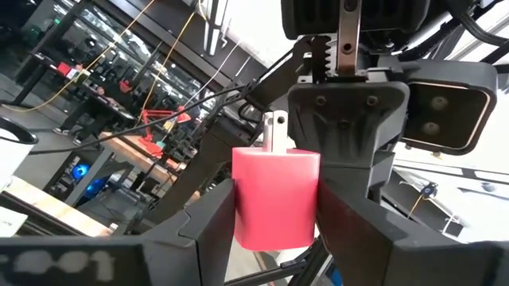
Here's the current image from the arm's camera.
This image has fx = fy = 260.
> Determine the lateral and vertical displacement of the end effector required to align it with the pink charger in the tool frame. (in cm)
Adjust 0.3 cm to the left and 1.2 cm up.
